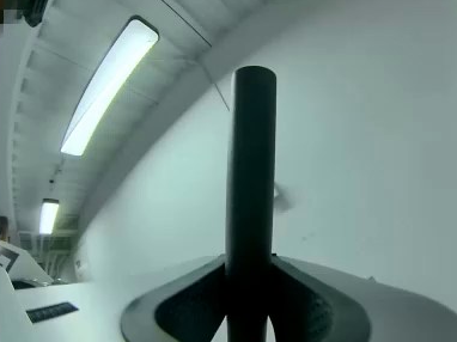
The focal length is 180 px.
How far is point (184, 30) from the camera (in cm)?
113.3
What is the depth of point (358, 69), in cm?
76.2
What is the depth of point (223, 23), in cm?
120.3
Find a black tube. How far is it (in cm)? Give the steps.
Pixel: (254, 110)
Edges: (226, 243), (271, 245)
Apparent size = sqrt((271 - 226)^2 + (245 - 243)^2) = 45 px
Real size ≈ 2.1 cm
Distance = focal length * real size / apparent size = 180 * 2.1 / 45 = 8.4 cm
